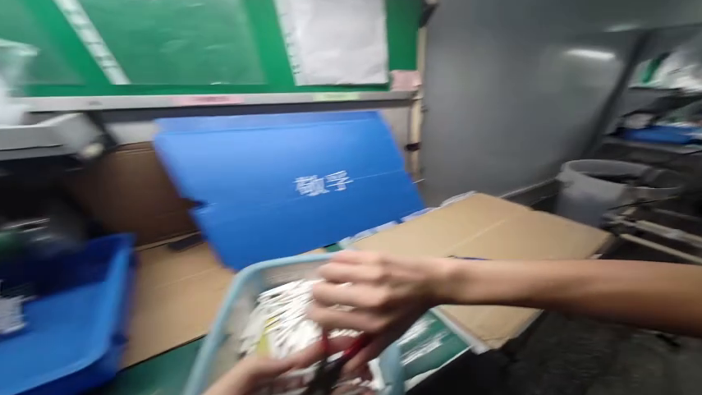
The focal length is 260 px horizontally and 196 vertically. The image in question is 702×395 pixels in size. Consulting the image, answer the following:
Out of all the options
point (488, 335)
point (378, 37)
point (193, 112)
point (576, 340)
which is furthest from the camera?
point (576, 340)

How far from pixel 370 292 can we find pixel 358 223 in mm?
439

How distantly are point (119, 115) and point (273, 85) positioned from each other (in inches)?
10.88

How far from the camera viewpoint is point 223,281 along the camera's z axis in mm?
549

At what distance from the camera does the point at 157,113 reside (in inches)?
22.29

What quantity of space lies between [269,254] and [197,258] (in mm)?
144

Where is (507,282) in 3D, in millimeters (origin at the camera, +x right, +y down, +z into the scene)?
(136, 98, 204)

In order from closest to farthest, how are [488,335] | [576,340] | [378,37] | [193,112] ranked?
[488,335], [193,112], [378,37], [576,340]

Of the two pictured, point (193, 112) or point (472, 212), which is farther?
point (472, 212)

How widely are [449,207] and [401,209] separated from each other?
142mm

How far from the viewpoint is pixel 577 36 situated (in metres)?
1.294

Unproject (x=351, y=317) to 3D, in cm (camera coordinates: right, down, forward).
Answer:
(0.1, 12.3, 19.9)

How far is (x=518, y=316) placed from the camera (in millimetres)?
363

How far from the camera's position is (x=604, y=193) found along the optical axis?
4.287ft

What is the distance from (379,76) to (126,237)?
72.6 centimetres

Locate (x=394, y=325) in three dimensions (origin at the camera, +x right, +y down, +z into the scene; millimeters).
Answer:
(37, 144, 212)

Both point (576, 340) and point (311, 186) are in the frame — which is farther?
point (576, 340)

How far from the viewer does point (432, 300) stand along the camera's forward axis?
221mm

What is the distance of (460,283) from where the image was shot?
8.71 inches

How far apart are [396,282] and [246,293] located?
0.309 m

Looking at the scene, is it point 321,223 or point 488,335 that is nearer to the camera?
point 488,335

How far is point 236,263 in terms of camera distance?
1.875 feet

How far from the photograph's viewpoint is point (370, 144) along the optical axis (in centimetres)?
70.6
